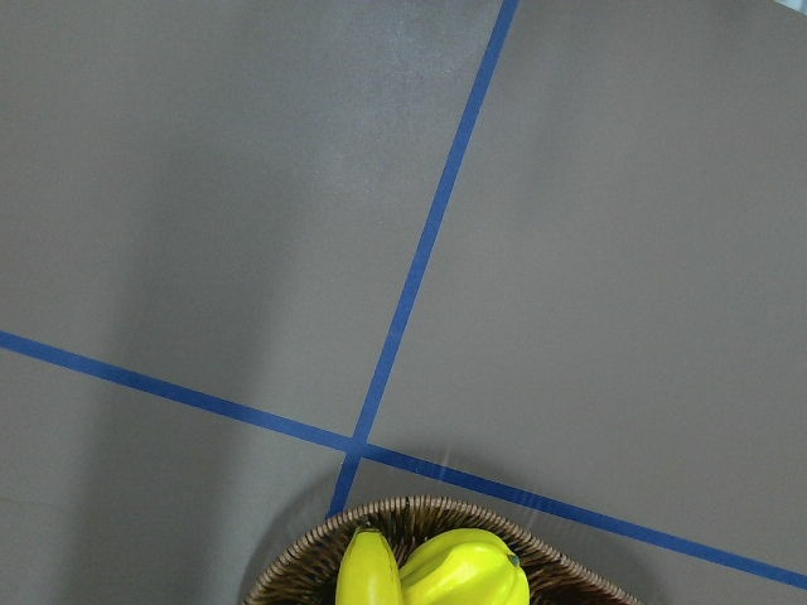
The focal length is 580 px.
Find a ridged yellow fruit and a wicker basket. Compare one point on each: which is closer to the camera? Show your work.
Ridged yellow fruit: pixel (368, 580), depth ≈ 31.3 cm
Wicker basket: pixel (300, 576), depth ≈ 35.6 cm
Comparison: 31.3 < 35.6
Answer: ridged yellow fruit
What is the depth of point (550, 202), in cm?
40.1
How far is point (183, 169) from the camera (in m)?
0.371
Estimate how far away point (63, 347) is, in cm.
36.1
